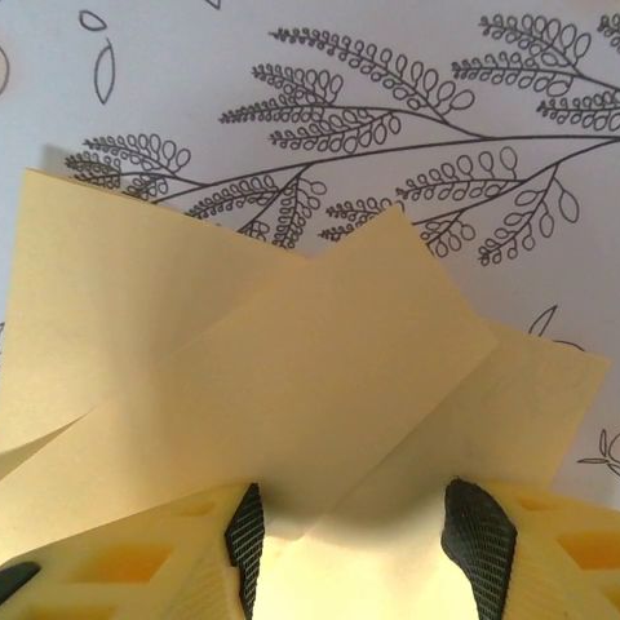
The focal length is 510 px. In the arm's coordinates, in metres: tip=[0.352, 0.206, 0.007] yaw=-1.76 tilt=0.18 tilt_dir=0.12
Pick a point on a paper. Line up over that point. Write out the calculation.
Paper: at (328, 354)
Where the gripper would land: (366, 501)
Offset right in the image ≈ -0.006 m
Offset up in the image ≈ 0.030 m
Image right, in the arm's axes = (cos(yaw), sin(yaw)) = (cos(-1.76), sin(-1.76)) = (-0.188, -0.982)
Image up, in the arm's axes = (-sin(yaw), cos(yaw)) = (0.982, -0.188)
Move = offset right × image right + offset up × image up = -0.006 × (-0.188, -0.982) + 0.030 × (0.982, -0.188) = (0.031, 0.000) m
Goal = tip + move = (0.352, 0.206) + (0.031, 0.000) = (0.383, 0.206) m
Length of the move = √(0.031² + 0.000²) = 0.031 m
Lined up already (within 0.02 m)? 0.031 ≥ 0.02, so no
